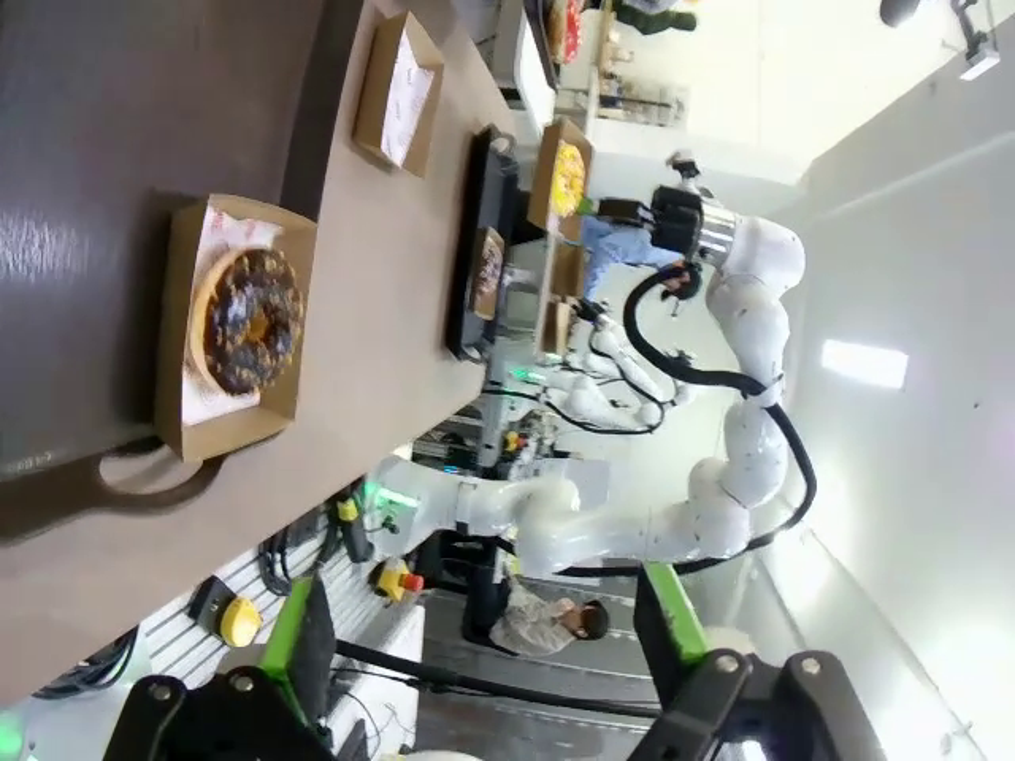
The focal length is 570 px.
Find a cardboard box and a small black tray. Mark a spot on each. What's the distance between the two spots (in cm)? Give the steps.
Cardboard box: pixel (568, 135), depth ≈ 68.1 cm
Small black tray: pixel (492, 173), depth ≈ 90.9 cm
Gap across the image ≈ 10.5 cm
Depth gap = 90.9 - 68.1 = 22.8 cm
Straight-line distance = √(gap across the image² + depth gap²) = √(10.5² + 22.8²) = 25.1 cm
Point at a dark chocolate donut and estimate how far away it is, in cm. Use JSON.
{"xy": [256, 305], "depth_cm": 32.8}
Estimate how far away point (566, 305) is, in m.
2.613
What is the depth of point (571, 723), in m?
3.508
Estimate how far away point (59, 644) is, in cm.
22.0
